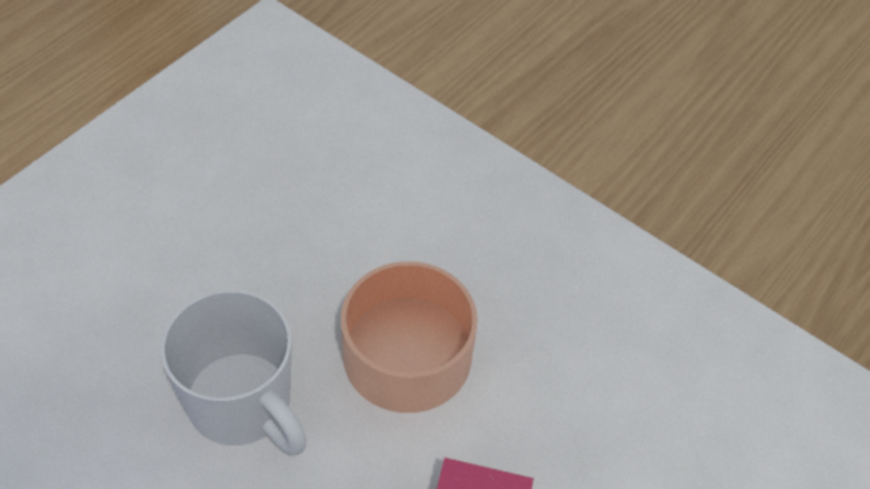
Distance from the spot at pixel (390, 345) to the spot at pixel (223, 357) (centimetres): 10.4
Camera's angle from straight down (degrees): 36
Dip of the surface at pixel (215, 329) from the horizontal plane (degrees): 86
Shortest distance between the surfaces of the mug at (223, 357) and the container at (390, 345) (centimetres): 3.2
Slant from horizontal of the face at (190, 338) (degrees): 86
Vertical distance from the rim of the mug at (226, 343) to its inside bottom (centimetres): 6.4
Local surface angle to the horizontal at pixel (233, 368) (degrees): 0
